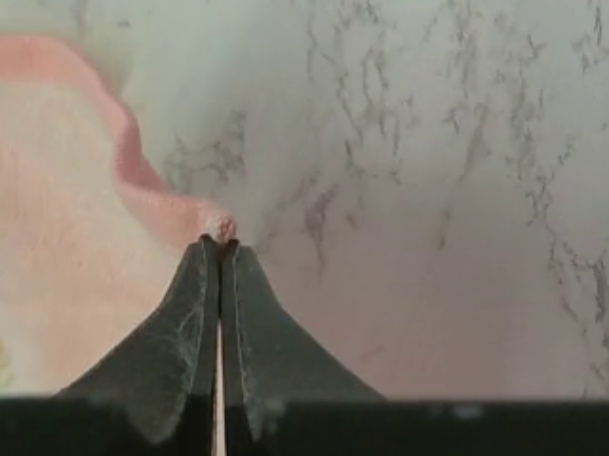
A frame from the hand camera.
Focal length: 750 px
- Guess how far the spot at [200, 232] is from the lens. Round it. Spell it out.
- fifteen centimetres
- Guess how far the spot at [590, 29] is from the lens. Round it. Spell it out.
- thirty-eight centimetres
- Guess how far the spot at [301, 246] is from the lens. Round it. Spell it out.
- forty-two centimetres
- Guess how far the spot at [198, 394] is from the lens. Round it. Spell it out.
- eight centimetres
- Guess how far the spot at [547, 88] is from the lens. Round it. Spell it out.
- thirty-eight centimetres
